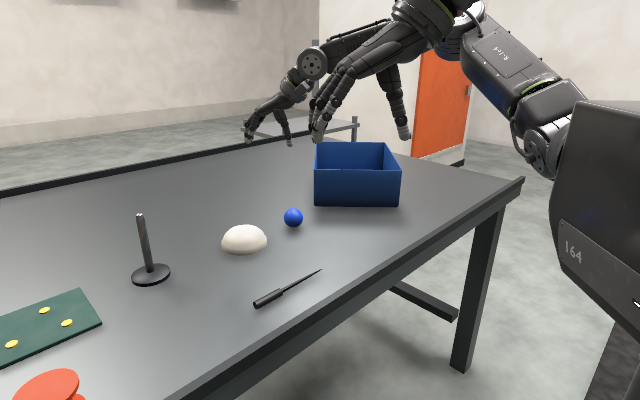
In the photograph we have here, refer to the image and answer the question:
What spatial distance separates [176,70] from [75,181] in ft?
19.79

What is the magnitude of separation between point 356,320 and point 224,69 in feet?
21.48

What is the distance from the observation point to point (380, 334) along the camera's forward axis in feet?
6.05

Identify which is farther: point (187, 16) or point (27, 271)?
point (187, 16)

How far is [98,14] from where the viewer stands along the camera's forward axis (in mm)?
5589

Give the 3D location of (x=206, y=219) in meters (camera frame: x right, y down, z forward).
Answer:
(-0.318, 0.055, 1.041)

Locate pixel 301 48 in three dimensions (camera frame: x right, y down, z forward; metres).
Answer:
(-0.386, -3.162, 7.744)

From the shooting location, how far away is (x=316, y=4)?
7151mm

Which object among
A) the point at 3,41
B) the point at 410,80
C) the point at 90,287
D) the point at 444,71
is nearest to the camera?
the point at 90,287

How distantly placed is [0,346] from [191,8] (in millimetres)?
7145

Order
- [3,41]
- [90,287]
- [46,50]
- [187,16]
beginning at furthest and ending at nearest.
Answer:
[187,16] → [46,50] → [3,41] → [90,287]

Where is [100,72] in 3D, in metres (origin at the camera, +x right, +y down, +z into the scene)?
(-3.441, -1.999, 5.816)

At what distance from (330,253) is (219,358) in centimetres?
36.8

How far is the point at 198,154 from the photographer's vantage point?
5.248 ft

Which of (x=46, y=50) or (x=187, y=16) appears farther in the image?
(x=187, y=16)

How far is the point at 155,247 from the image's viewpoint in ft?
2.94

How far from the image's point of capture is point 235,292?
736 mm

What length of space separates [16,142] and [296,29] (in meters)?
5.28

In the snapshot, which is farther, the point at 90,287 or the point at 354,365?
the point at 354,365

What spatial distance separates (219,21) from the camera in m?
6.93

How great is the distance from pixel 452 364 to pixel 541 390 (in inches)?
14.04

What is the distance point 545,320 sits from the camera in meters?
1.95

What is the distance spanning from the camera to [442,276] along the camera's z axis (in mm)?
2312
